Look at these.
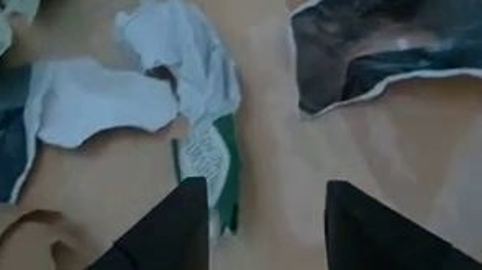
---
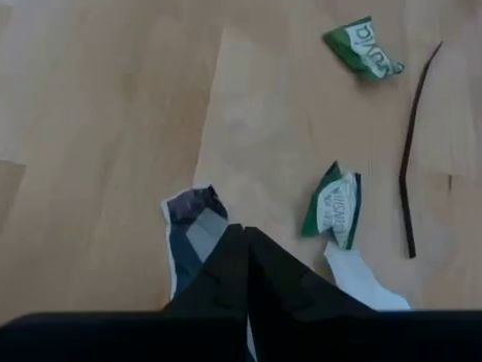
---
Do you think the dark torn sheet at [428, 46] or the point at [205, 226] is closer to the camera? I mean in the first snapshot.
the point at [205, 226]

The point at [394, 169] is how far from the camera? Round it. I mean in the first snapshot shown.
~19 cm

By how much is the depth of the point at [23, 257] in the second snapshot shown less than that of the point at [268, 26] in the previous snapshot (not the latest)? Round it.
7 cm

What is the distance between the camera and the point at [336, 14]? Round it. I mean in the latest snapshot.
~24 cm

